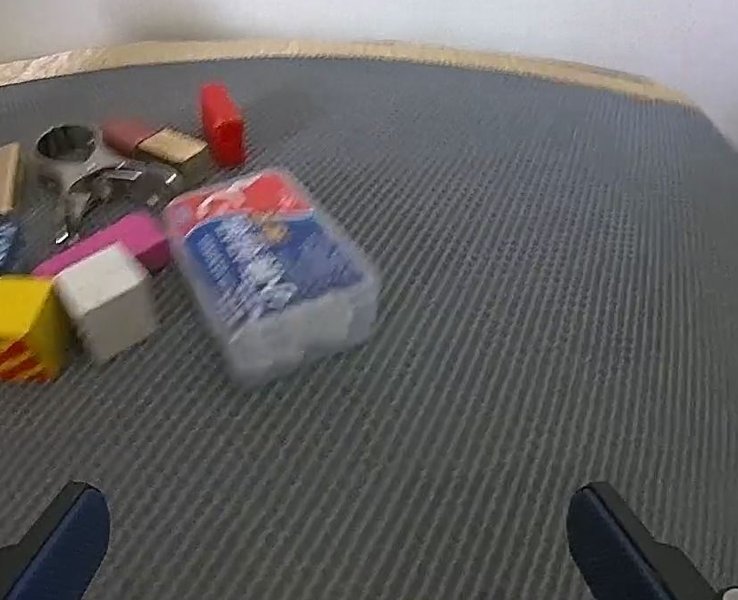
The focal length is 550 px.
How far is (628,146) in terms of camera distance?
1.184 feet

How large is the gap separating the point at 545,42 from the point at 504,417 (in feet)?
1.409

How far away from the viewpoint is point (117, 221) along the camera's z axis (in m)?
0.242

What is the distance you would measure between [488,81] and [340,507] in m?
0.355

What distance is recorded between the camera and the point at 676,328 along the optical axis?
0.792 feet

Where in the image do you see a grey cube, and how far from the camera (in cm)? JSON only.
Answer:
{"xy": [108, 299], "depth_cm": 18.2}

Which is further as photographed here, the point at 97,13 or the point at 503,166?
the point at 97,13

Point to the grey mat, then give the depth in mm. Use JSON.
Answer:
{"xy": [476, 303], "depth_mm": 239}

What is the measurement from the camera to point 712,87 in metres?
0.509

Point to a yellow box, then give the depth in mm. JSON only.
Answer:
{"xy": [19, 325], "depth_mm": 168}

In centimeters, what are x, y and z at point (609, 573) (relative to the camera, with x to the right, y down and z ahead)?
(4.5, 4.9, 8.4)

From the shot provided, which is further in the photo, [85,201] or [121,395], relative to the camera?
[85,201]

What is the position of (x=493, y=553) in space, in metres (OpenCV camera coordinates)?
(0.042, 0.082, 0.163)

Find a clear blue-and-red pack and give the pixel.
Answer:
[272,268]

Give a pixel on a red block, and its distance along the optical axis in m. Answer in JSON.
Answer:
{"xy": [223, 124], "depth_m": 0.271}

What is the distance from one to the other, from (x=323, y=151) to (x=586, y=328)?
0.172 metres

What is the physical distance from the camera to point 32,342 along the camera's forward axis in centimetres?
17.1

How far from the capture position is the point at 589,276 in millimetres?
259

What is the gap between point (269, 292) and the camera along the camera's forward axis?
18.1cm

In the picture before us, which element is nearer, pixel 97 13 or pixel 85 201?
pixel 85 201

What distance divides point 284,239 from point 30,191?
168 millimetres

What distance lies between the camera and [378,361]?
0.695 feet
